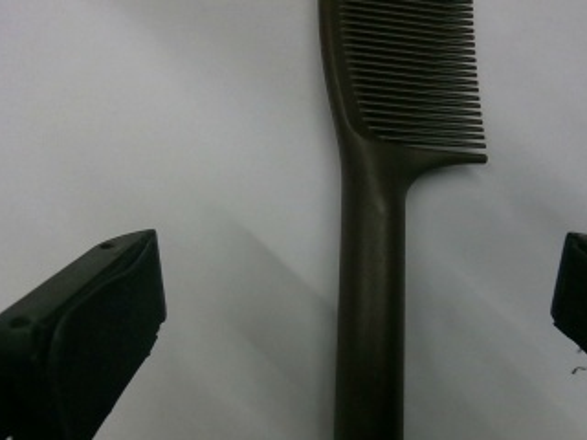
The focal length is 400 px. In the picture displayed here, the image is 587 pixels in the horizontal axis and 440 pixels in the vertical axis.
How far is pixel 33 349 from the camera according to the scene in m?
0.05

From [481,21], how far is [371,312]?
0.345ft

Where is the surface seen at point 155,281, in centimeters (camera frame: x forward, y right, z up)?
(8.5, -2.9, -1.3)

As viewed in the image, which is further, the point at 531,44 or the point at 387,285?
the point at 531,44

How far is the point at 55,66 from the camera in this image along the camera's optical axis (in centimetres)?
13.1

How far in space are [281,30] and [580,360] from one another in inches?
5.60

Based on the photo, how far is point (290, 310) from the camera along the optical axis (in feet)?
0.40

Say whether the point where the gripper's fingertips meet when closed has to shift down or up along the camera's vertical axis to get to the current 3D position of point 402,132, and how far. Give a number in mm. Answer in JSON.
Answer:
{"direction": "up", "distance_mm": 33}

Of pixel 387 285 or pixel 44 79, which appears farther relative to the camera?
pixel 44 79

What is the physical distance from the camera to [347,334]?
0.11m

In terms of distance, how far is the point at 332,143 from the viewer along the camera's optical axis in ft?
0.42

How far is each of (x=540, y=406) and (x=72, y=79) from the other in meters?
0.18

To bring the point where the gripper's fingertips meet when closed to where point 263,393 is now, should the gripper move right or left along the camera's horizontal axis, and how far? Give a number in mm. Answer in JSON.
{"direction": "left", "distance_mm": 26}

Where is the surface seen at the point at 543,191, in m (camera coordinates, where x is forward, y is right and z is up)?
(0.124, 0.082, 0.009)

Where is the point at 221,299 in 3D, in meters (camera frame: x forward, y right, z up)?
(0.122, -0.022, -0.024)

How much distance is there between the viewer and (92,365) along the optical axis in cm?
6.5

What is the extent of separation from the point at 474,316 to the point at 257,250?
70 mm

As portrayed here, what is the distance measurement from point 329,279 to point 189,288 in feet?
0.14

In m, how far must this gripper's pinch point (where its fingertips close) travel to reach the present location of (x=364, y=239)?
0.003

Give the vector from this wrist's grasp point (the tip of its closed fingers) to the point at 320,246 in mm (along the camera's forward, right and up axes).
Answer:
(12, -9, -2)

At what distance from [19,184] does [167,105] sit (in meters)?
0.05

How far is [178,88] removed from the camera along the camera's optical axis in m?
0.13

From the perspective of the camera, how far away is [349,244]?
11.4 centimetres

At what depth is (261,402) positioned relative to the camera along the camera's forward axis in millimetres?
118
